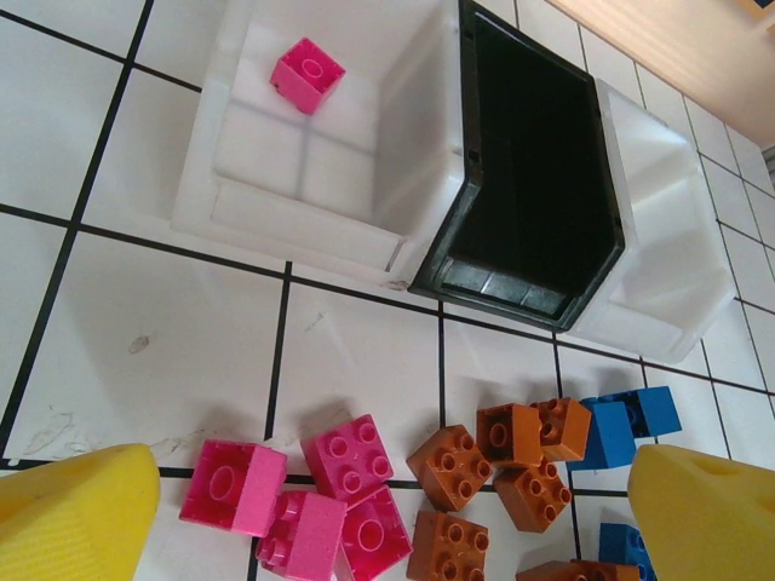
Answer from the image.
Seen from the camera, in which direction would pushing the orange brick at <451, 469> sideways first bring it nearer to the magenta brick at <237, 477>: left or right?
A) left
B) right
A
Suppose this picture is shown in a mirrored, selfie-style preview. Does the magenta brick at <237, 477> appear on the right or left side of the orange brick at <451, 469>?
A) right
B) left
A
